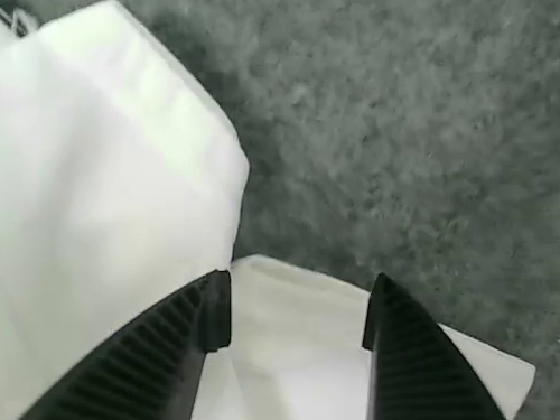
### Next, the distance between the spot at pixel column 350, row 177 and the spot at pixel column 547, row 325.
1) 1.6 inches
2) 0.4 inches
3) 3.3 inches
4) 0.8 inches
3

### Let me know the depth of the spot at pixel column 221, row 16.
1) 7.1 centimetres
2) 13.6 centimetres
2

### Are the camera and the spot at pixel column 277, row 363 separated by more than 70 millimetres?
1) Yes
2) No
1

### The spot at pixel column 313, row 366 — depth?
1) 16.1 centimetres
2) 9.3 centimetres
1

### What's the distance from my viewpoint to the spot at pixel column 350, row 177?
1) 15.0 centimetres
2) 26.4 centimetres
1

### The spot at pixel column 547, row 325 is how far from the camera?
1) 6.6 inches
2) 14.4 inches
1

